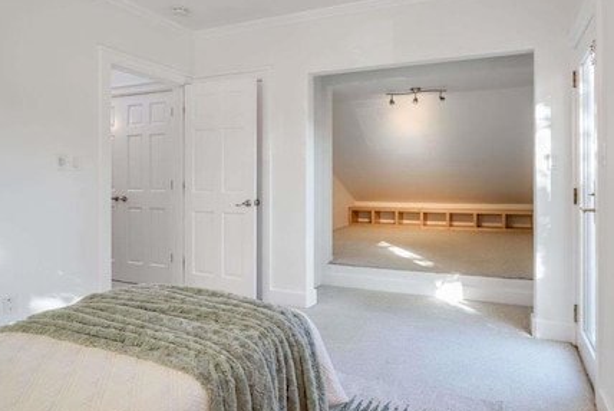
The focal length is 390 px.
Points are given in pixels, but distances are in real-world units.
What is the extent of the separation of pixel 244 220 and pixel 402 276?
5.57 ft

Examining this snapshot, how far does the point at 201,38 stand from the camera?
402cm

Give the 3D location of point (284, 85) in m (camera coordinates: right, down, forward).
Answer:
(-0.19, -1.13, 3.64)

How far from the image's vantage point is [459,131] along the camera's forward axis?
5.53 meters

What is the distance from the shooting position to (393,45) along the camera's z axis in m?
3.15

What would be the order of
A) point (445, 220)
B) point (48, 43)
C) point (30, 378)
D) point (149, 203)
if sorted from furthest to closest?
point (445, 220) > point (149, 203) > point (48, 43) > point (30, 378)

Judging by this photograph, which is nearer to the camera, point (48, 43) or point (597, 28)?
point (597, 28)

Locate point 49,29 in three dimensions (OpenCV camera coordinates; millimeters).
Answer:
(-1797, -1253, 2872)

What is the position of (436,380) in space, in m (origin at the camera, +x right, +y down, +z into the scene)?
(0.77, 1.01, 2.32)

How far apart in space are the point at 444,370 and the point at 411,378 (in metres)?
0.24

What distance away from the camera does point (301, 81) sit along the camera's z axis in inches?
140

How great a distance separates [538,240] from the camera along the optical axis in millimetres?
2794

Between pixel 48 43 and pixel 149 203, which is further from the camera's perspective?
pixel 149 203

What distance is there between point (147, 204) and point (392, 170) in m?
3.99

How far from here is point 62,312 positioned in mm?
1730

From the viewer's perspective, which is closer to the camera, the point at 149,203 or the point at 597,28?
the point at 597,28

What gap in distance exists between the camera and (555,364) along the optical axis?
2421mm

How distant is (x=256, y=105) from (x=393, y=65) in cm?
132

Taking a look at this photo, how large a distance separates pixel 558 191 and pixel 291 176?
2.20m

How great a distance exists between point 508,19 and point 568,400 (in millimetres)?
2534

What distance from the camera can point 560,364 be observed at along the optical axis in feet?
7.93

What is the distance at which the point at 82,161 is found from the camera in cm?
316

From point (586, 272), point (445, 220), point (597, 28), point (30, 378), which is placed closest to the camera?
point (30, 378)
